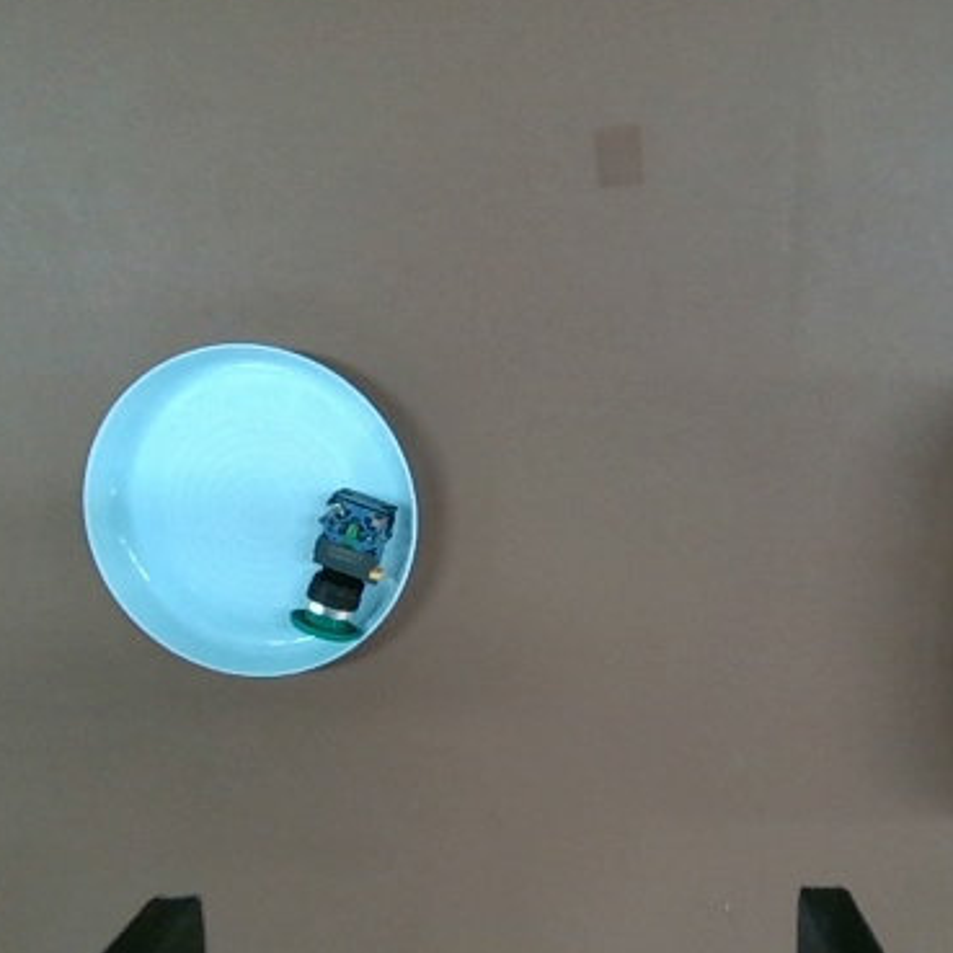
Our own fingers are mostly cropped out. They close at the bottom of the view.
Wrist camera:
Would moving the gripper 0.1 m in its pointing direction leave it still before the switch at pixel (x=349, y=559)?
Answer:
Yes.
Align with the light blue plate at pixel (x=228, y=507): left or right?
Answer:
Left.
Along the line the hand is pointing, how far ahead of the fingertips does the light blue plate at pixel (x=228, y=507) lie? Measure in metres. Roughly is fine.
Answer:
0.40 m.
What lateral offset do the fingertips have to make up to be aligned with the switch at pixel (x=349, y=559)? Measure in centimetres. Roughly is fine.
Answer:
Left by 11 cm.
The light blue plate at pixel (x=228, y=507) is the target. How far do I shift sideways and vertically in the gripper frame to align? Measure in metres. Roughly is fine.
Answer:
Left by 0.18 m, up by 0.04 m.
